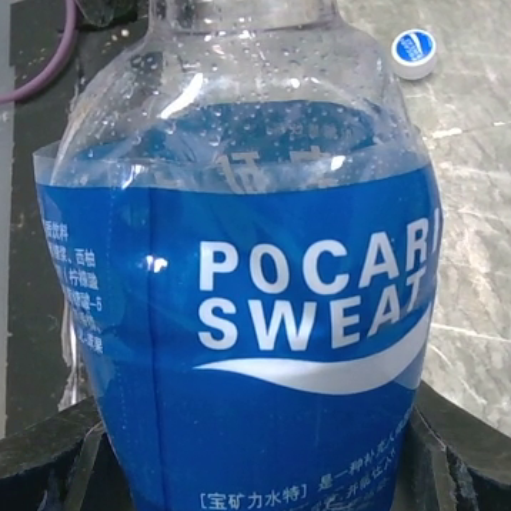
### If the picture were mirrored top-to-bottom, would the bottle near 239,197 then sit nearer the top edge than the white cap near 414,52?
Yes

### In image terms, which way, left or right, should the gripper shift to go from the white cap near 414,52 over to the bottle near 239,197?
Left

### To slide the bottle near 239,197 away from the white cap near 414,52, which way do I push it, right or left, from the camera's view?
Left

### In a depth map from this camera where larger values mean farther, would the white cap near 414,52 have a larger value than the bottle near 239,197?
Yes

### If you cropped rows off the top of the photo one at a time, which of the white cap near 414,52 or the bottle near 239,197 would disappear first?
The white cap

